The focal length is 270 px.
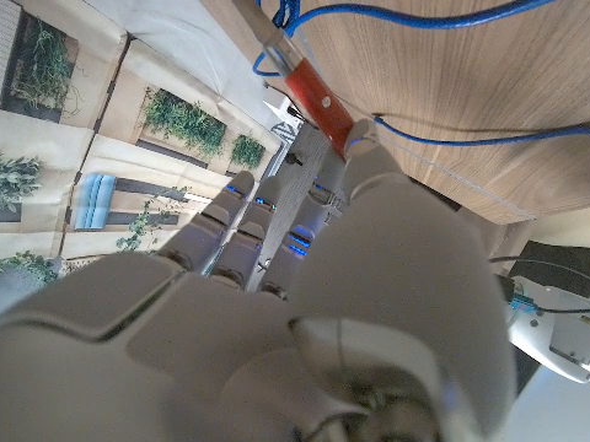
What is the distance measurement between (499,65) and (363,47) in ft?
0.560

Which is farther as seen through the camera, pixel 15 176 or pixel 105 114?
pixel 105 114

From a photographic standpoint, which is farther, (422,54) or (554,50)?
(422,54)

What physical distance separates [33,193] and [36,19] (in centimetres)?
27.5

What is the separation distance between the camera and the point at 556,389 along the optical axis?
1.333 m

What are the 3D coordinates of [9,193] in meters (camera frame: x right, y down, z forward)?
(-0.494, -0.043, 0.514)

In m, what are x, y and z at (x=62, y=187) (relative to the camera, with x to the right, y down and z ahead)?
(-0.461, -0.061, 0.582)

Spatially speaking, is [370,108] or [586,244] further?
[586,244]

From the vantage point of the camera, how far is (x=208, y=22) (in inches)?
25.14

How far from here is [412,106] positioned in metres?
0.422

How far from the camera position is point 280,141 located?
1142mm

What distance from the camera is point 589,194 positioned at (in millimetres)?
337

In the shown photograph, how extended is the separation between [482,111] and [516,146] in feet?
0.245

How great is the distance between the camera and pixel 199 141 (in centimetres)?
78.7

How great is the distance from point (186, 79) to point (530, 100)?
660mm

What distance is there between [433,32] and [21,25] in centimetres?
53.3

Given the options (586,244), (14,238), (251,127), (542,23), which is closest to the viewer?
(542,23)

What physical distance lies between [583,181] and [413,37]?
0.273 metres

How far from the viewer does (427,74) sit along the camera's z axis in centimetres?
32.8

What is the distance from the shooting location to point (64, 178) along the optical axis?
576 mm

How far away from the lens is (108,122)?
58.6 cm

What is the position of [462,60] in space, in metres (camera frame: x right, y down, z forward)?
(0.171, -0.150, 0.271)

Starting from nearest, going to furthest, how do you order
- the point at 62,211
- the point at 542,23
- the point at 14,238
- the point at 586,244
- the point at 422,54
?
the point at 542,23 → the point at 422,54 → the point at 14,238 → the point at 62,211 → the point at 586,244
